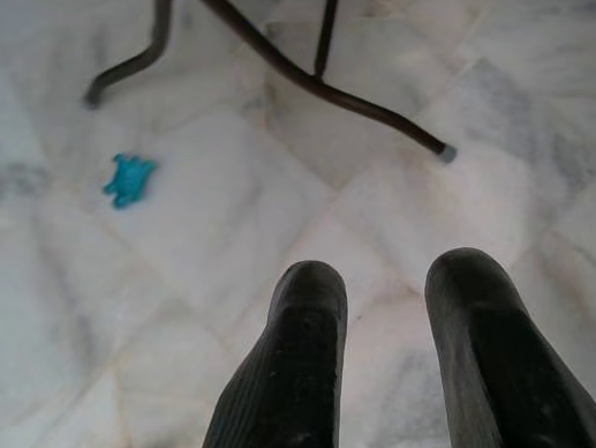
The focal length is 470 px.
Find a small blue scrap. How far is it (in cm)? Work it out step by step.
Location: (129, 178)
Opposite edges: (119, 209), (138, 155)
Size in the image = √((138 − 119)² + (209 − 155)²) = 57 px
True size ≈ 9.8 cm
Distance from the camera = focal length × true size / size in the image = 470 × 9.8 / 57 = 80.8 cm
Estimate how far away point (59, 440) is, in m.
0.69
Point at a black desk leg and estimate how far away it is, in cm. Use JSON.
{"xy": [318, 81], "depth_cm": 62.3}
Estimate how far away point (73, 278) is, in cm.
75.9
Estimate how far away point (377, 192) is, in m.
0.73
